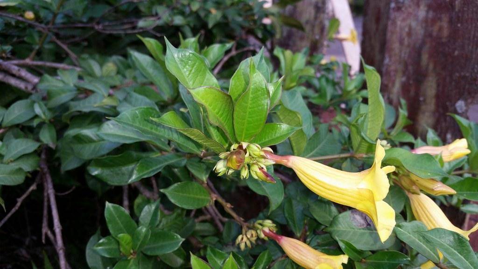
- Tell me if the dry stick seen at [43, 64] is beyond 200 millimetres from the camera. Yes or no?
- yes
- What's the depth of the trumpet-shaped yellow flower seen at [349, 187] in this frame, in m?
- around 0.282 metres
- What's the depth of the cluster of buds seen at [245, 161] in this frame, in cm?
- around 28.7 centimetres
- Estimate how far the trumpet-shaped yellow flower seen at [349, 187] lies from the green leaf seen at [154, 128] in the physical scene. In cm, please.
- around 12.9 centimetres
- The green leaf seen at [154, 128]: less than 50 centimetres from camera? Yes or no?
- yes
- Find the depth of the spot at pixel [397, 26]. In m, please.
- around 0.590 metres
